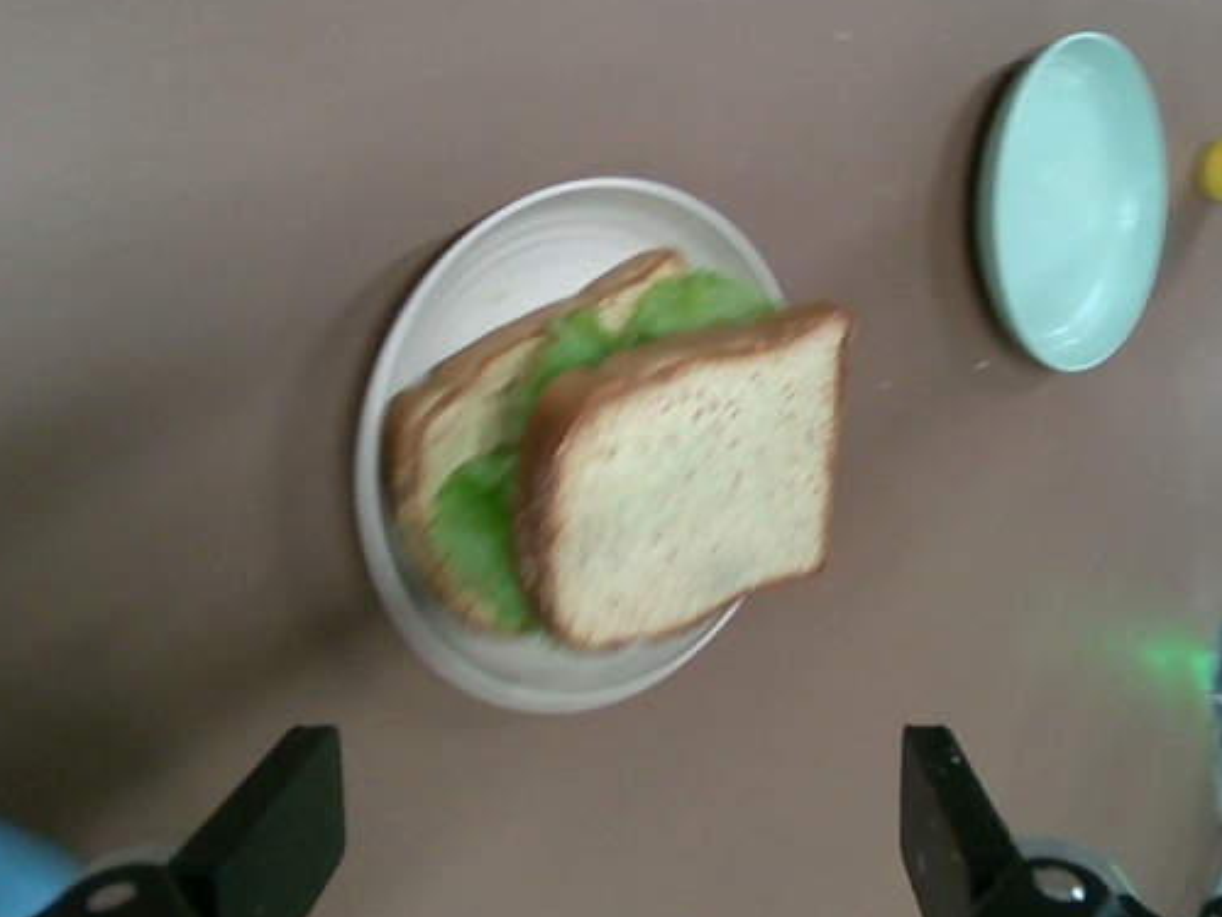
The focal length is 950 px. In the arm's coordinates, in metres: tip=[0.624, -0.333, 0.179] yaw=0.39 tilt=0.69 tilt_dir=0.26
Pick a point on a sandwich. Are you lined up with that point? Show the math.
Sandwich: pixel (609, 468)
Going straight down, the gripper lands at: (284, 507)
Offset right in the picture: about 0.083 m
Offset up in the picture: about 0.012 m
Picture right, in the arm's axes = (cos(yaw), sin(yaw)) = (cos(0.39), sin(0.39)) = (0.925, 0.380)
Picture up, in the arm's axes = (-sin(yaw), cos(yaw)) = (-0.380, 0.925)
Move = offset right * picture right + offset up * picture up = 0.083 * (0.925, 0.380) + 0.012 * (-0.380, 0.925) = (0.072, 0.043) m
New position = tip + move = (0.624, -0.333) + (0.072, 0.043) = (0.696, -0.290) m
Length of the move = sqrt(0.072^2 + 0.043^2) = 0.084 m
Lined up (within 0.02 m)? 0.084 >= 0.02, so no
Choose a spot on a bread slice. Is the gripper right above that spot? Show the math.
Bread slice: pixel (680, 460)
Going straight down, the gripper lands at: (284, 507)
Offset right in the picture: about 0.113 m
Offset up in the picture: about 0.009 m
Picture right, in the arm's axes = (cos(yaw), sin(yaw)) = (cos(0.39), sin(0.39)) = (0.925, 0.380)
Picture up, in the arm's axes = (-sin(yaw), cos(yaw)) = (-0.380, 0.925)
Move = offset right * picture right + offset up * picture up = 0.113 * (0.925, 0.380) + 0.009 * (-0.380, 0.925) = (0.101, 0.051) m
New position = tip + move = (0.624, -0.333) + (0.101, 0.051) = (0.725, -0.282) m
Length of the move = sqrt(0.101^2 + 0.051^2) = 0.113 m
Lined up (within 0.02 m)? 0.113 >= 0.02, so no
